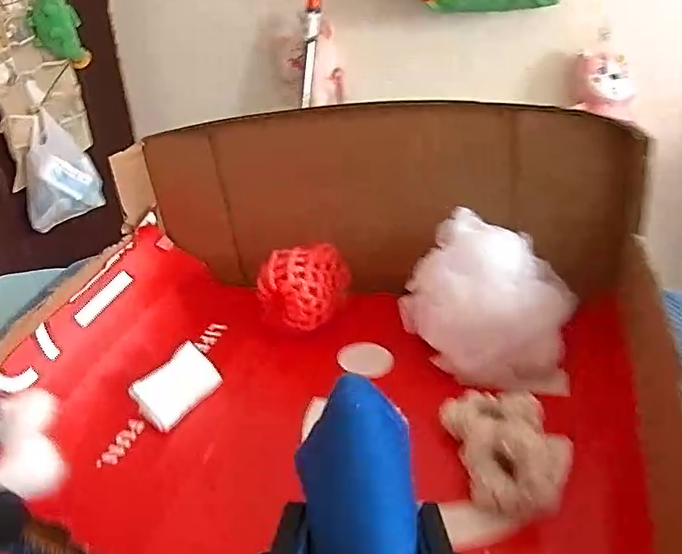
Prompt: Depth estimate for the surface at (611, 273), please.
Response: 29.0 cm

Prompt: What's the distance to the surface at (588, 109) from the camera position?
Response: 104.1 cm

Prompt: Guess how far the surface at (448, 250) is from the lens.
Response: 26.4 cm

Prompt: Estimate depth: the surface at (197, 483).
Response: 22.1 cm

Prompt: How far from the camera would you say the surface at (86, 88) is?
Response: 131.6 cm

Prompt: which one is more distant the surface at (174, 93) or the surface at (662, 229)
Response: the surface at (174, 93)

